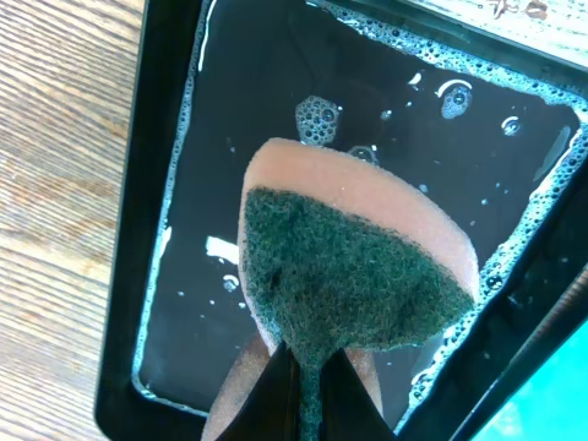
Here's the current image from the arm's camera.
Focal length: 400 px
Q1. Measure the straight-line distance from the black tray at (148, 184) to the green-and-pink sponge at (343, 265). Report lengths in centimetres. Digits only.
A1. 14.1

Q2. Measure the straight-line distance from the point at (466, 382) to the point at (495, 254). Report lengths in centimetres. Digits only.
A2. 8.0

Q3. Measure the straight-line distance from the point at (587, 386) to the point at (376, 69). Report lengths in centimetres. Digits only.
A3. 21.4

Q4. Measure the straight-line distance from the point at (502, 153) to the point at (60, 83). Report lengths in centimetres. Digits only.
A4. 21.1

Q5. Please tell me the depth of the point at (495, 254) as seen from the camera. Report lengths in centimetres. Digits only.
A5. 19.3

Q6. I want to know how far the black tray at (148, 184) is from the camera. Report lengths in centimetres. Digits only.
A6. 19.5

